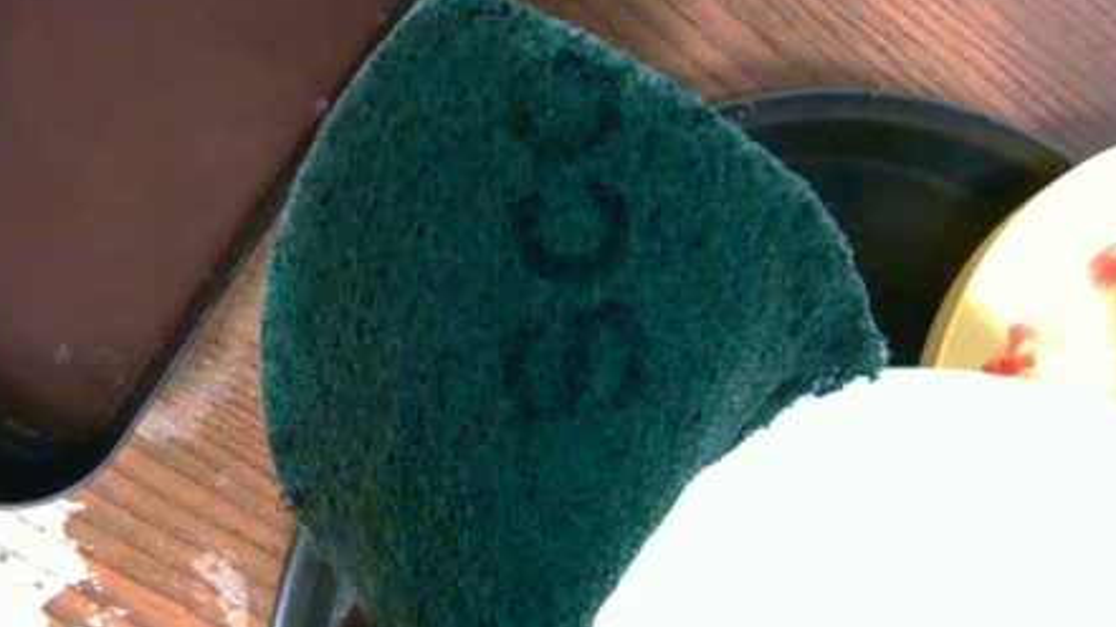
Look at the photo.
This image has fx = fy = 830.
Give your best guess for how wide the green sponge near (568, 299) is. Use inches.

2.0 in

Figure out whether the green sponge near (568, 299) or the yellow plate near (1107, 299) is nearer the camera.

The green sponge

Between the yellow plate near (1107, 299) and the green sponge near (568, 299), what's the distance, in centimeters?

27.2 cm

